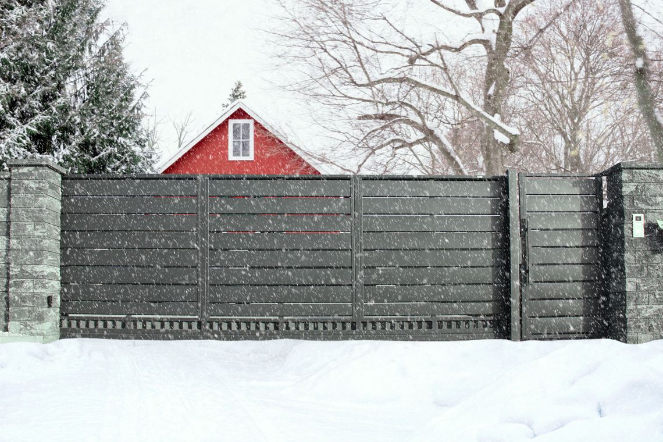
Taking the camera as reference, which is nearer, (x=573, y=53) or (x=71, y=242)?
(x=71, y=242)

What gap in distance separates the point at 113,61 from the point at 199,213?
45.6 ft

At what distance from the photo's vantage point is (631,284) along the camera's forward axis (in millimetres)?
6117

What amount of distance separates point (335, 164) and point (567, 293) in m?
7.68

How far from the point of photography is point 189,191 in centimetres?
632

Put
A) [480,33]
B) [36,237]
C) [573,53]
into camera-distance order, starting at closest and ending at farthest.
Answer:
1. [36,237]
2. [480,33]
3. [573,53]

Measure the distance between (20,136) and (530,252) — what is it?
42.5ft

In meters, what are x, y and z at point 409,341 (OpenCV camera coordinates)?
(0.82, 1.26, 6.12)

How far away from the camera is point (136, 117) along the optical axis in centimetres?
1878

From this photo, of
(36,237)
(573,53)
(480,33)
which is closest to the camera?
(36,237)

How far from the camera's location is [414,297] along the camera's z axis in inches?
246

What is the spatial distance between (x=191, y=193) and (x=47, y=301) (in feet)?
6.00

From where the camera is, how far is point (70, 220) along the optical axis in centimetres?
628

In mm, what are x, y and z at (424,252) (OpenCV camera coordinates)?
(1003, 334, 6289)

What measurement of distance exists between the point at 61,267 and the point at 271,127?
8.31m

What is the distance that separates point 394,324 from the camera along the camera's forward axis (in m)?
6.24

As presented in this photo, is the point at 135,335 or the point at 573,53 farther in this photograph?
the point at 573,53

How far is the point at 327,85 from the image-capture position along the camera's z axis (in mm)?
13023

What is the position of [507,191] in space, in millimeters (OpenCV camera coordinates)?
(1909, -325, 6352)

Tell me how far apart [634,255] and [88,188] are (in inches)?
230

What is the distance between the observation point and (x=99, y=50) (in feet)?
61.1

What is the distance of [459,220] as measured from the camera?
6344 mm

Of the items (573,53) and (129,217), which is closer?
(129,217)
